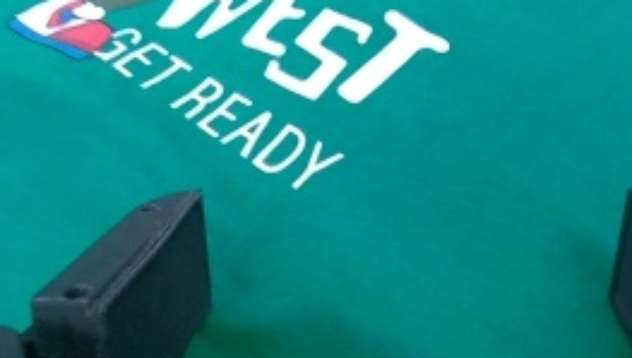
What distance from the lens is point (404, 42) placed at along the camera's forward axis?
136 millimetres

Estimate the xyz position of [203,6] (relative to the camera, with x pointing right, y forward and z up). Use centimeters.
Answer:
(-3.1, 15.1, 4.9)

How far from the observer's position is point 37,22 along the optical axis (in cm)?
15.5

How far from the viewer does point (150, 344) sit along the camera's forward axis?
7.3cm

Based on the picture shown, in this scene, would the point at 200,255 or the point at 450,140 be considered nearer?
the point at 200,255

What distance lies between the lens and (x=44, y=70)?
0.15m

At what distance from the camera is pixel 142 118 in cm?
13.3

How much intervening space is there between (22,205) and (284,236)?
0.06 metres

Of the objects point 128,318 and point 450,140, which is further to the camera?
point 450,140

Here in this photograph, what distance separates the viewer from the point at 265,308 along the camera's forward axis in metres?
0.11

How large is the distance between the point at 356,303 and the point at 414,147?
0.04 meters

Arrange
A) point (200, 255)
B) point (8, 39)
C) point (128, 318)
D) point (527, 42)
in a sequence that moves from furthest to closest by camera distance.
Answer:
point (8, 39), point (527, 42), point (200, 255), point (128, 318)

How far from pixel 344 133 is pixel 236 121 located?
2.7 centimetres

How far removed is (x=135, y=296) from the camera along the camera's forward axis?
6.9 cm

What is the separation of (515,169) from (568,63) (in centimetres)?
3.5

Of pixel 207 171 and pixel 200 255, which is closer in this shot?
pixel 200 255

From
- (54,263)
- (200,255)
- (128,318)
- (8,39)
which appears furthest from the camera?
(8,39)

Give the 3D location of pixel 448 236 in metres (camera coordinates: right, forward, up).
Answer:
(0.028, 0.109, -0.012)

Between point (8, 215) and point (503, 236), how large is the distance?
0.11m

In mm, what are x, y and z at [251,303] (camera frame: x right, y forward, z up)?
(-13, 106, -25)

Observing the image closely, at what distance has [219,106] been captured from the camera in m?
0.13

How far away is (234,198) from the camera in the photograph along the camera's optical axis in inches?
4.70
